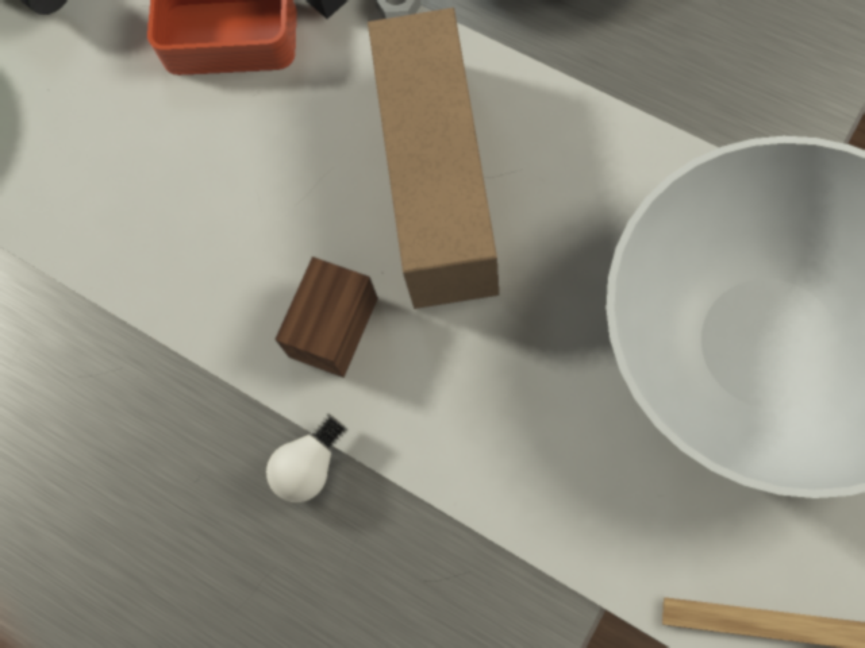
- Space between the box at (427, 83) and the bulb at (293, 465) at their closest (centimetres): 6.0 cm
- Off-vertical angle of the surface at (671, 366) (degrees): 51 degrees
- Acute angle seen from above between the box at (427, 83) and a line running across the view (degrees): 82 degrees
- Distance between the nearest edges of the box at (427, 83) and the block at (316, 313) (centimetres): 1.5 cm
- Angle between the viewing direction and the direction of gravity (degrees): 18 degrees
